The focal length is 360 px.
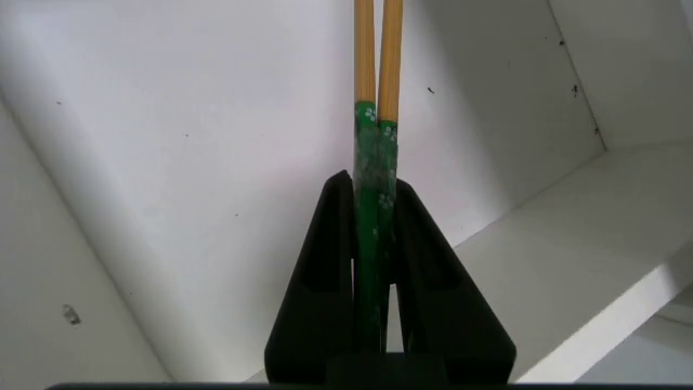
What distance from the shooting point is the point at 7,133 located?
0.196 m

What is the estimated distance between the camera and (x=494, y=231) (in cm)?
26.6

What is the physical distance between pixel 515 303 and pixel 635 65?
206mm

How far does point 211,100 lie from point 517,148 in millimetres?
237

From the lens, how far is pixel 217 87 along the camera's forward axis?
0.230m

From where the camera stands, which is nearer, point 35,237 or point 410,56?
point 35,237

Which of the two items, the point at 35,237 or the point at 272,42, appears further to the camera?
the point at 272,42

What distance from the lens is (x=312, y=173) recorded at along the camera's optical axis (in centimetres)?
24.6

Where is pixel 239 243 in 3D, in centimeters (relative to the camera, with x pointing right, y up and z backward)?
(-6.9, -3.1, -23.4)

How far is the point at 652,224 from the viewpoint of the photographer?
18.7cm

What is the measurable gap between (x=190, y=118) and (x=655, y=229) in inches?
10.99

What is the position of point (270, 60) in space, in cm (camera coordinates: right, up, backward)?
(-5.0, 9.4, -23.8)

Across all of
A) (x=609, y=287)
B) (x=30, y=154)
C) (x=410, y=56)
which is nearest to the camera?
(x=609, y=287)

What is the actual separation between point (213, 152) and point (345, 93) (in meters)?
0.100

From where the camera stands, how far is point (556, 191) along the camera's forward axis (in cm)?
27.8

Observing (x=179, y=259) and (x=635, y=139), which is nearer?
(x=179, y=259)

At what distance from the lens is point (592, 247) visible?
19.4cm

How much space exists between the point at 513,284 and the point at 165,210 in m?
0.217

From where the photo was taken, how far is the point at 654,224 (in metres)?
0.186

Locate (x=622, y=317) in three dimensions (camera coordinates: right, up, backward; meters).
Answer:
(0.121, -0.052, -0.149)

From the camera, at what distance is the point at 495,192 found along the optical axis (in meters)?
0.279

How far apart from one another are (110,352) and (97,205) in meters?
0.086

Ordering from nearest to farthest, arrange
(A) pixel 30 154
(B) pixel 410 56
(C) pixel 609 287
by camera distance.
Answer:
(C) pixel 609 287
(A) pixel 30 154
(B) pixel 410 56
